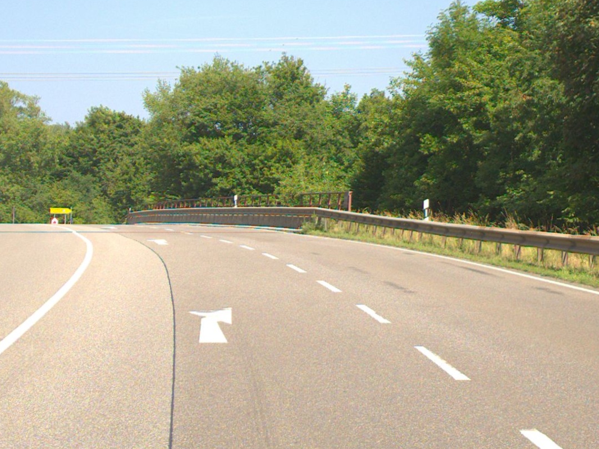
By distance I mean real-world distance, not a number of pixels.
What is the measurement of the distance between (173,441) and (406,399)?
2648mm

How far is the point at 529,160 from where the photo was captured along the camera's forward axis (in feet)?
181

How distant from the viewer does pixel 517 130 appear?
61.0 meters

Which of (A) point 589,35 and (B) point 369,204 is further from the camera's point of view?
(B) point 369,204

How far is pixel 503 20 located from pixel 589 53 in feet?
58.3

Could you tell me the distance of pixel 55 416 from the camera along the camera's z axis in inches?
475

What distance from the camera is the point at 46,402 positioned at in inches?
504

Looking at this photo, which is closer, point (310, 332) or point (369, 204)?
point (310, 332)

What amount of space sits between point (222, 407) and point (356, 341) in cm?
528

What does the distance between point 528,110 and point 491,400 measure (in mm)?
39091

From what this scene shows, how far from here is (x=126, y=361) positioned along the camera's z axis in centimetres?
1565

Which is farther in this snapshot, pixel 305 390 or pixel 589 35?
pixel 589 35

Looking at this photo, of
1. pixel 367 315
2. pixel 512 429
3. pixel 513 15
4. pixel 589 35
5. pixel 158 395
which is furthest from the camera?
pixel 513 15

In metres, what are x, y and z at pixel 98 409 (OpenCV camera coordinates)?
(-1.30, 1.19, 12.49)

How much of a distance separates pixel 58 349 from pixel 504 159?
4015 centimetres

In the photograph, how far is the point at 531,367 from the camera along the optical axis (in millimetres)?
15512

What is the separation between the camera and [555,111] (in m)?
51.8

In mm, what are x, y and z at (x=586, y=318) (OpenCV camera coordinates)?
(3162, 1028, 21275)

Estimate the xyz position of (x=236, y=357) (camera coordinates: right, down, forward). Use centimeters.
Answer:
(-53, 111, 1617)

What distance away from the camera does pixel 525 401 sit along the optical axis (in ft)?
43.3

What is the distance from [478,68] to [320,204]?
30.5ft

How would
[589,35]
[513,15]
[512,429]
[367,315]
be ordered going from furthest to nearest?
[513,15] → [589,35] → [367,315] → [512,429]

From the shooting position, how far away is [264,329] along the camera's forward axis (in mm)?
19177
